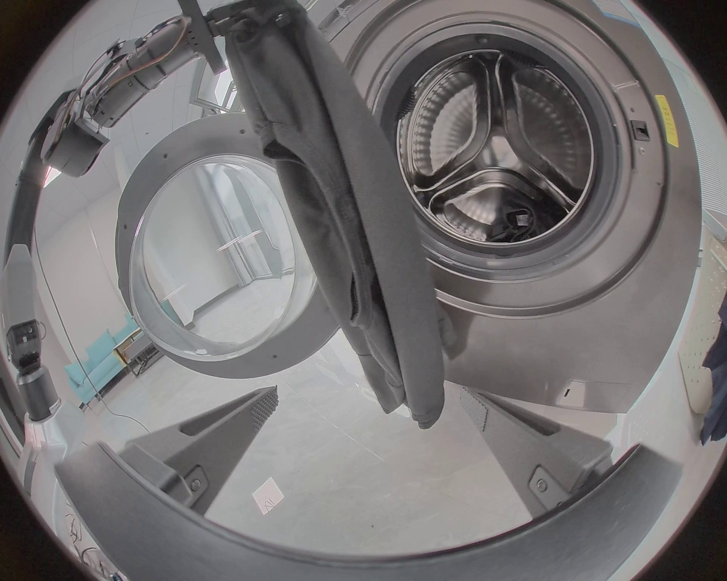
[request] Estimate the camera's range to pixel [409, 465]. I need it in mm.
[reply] 294 mm
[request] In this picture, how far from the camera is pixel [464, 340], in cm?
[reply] 32.6 cm
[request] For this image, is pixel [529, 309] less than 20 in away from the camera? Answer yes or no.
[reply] Yes
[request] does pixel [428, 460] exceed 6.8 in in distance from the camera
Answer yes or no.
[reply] Yes
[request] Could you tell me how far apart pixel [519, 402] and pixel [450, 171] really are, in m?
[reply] 0.564 m
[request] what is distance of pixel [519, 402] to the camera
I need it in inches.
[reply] 11.9 in
